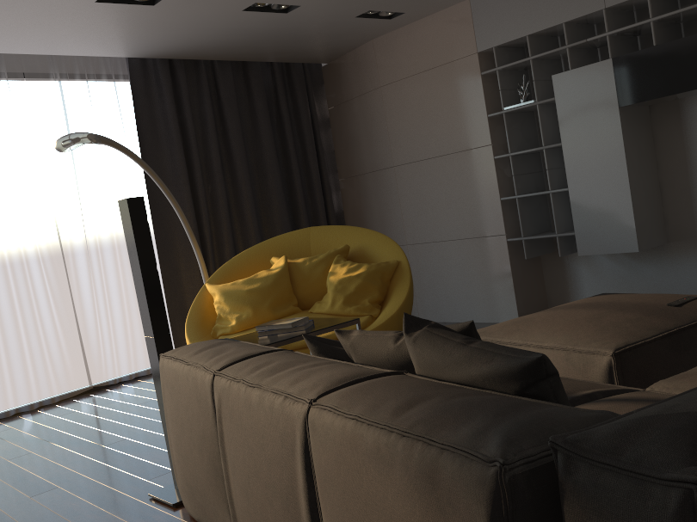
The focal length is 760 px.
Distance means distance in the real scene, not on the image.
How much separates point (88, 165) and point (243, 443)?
15.5ft

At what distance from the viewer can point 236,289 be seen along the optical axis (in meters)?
5.04

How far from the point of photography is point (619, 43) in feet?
15.9

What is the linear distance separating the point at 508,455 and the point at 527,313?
4.87 meters

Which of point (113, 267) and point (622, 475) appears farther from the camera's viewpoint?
point (113, 267)

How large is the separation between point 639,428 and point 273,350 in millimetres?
1551

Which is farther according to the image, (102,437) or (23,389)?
(23,389)

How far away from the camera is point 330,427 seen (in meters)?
1.62

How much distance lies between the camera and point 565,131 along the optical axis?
5.15 m

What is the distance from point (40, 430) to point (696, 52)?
4.74 meters

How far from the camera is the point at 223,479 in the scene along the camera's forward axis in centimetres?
238

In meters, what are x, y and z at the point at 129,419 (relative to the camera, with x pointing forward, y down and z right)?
(4.96, 1.00, -1.38)

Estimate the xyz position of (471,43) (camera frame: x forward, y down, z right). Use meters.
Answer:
(5.68, -1.65, 0.94)

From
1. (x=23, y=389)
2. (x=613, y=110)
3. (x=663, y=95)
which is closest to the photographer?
(x=663, y=95)

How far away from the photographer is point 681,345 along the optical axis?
2.95 m

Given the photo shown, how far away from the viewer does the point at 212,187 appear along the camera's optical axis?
6.64m

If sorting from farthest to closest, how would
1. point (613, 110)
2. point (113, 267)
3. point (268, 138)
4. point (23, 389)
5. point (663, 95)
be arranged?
point (268, 138) > point (113, 267) > point (23, 389) > point (613, 110) > point (663, 95)

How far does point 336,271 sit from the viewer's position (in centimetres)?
501

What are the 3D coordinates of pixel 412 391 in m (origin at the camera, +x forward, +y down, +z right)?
(1.56, 0.27, 0.13)

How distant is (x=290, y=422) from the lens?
71.5 inches

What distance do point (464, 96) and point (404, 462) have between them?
4.85 metres

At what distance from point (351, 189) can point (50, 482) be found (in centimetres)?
419

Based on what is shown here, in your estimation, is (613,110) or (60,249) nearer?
(613,110)
